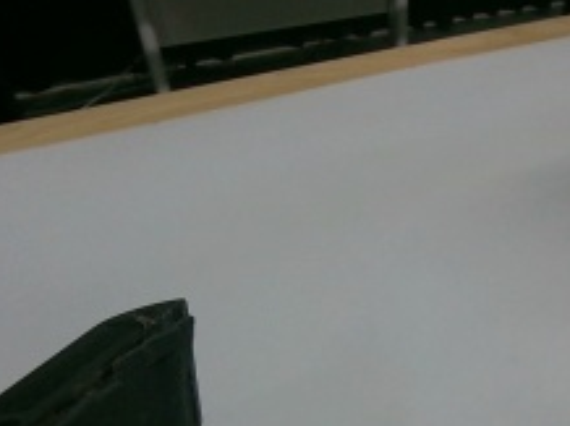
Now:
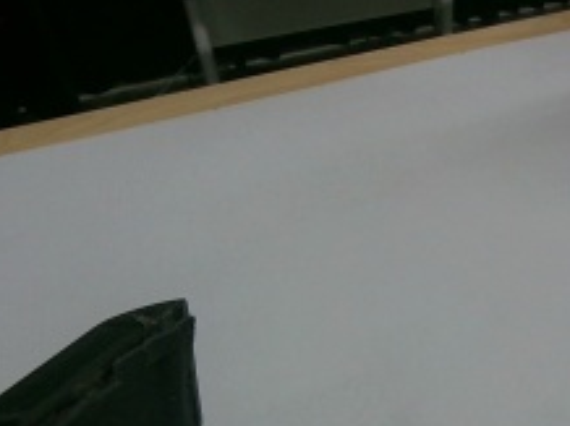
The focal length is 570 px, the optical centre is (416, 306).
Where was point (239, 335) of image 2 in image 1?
hidden
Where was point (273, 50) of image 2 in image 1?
[225, 51]
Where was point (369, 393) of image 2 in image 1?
out of view
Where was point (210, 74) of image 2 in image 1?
[159, 78]
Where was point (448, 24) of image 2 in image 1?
[403, 28]
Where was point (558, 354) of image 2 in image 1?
[503, 389]
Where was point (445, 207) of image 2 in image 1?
[392, 232]
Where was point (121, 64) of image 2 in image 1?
[63, 61]
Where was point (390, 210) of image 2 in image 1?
[335, 235]
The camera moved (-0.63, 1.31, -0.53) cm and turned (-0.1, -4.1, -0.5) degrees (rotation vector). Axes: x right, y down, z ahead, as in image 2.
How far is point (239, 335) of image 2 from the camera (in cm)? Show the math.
In image 1: hidden, so can't triangulate
Depth by eye ~ 22.7 cm
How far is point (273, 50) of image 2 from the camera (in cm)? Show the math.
In image 1: (225, 51)
Lens distortion: small
Corrected for the turn = (225, 51) rotated by (0.1, 4.1, 0.5) degrees = (271, 54)
Shift in y = 54 - 50 = 4 px, too small to triangulate
Depth by eye ~ 205.1 cm
